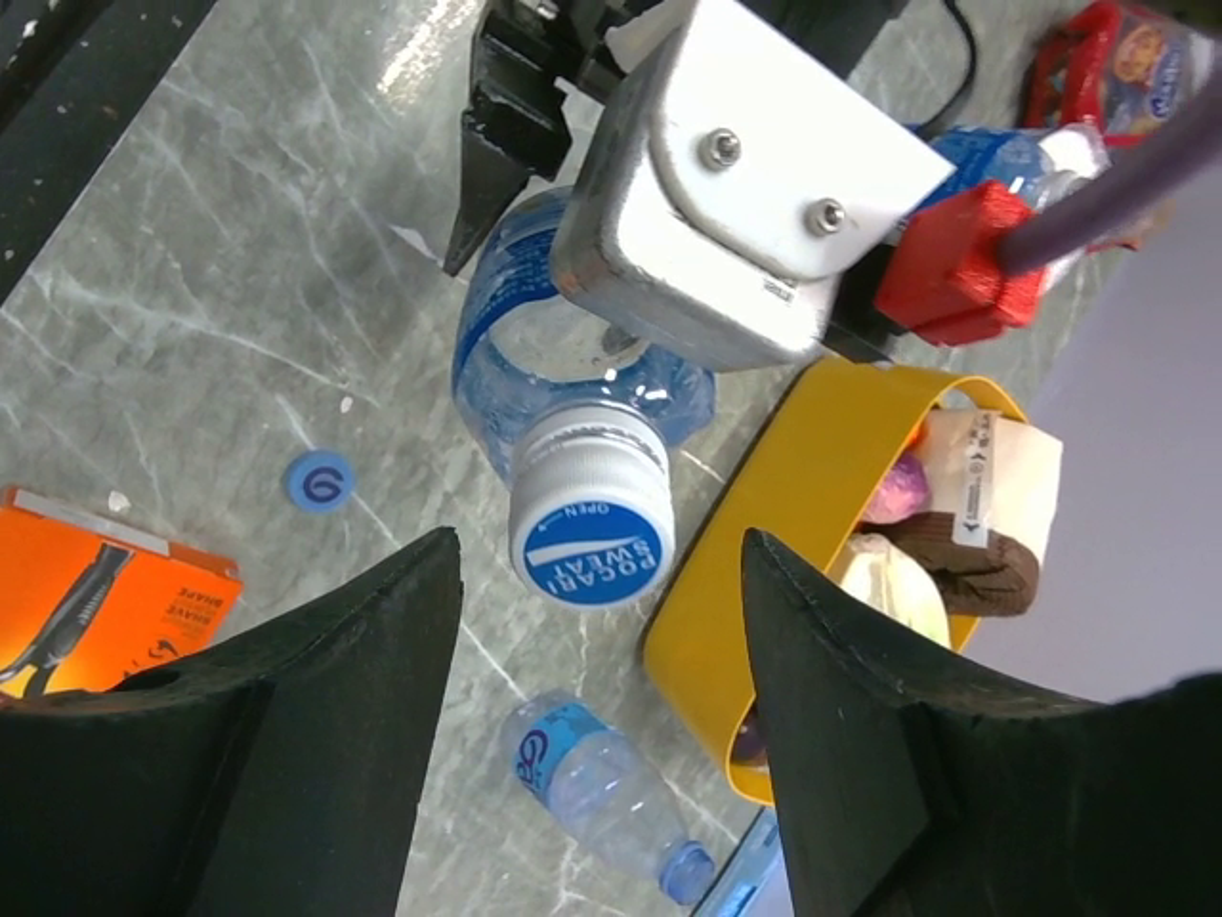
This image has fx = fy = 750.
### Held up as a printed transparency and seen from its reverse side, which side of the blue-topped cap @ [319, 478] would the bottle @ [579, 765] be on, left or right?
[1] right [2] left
2

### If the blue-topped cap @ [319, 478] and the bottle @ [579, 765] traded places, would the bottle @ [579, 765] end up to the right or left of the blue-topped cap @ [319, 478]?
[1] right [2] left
2

